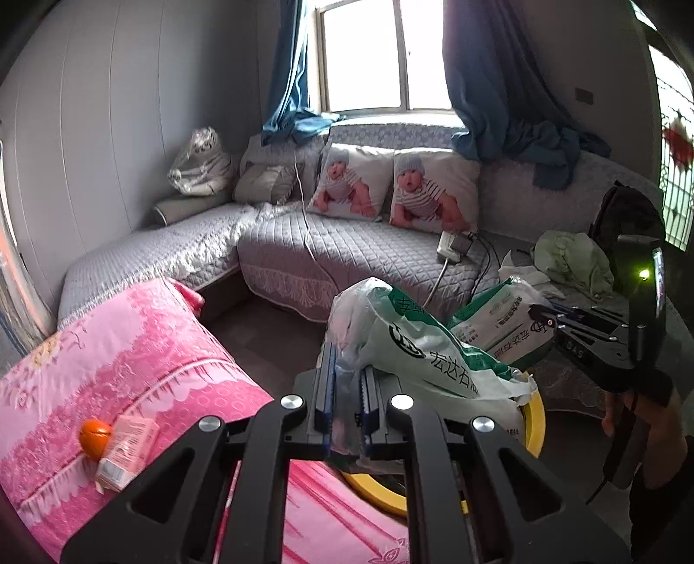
### Which sits further from the lens, the spot at (310, 303) or the spot at (133, 291)?
the spot at (310, 303)

### Could you tell me how far apart the spot at (186, 131) and the spot at (156, 103) really are, in cm?
around 36.5 centimetres

### Does the spot at (186, 131) or the spot at (498, 247) sit farther from the camera?
the spot at (186, 131)

### Looking at this photo, what's the depth of the spot at (328, 430), in cm?
around 6.9 centimetres

### Report the depth value at the spot at (372, 65). I need it in cm.
around 144.4 centimetres

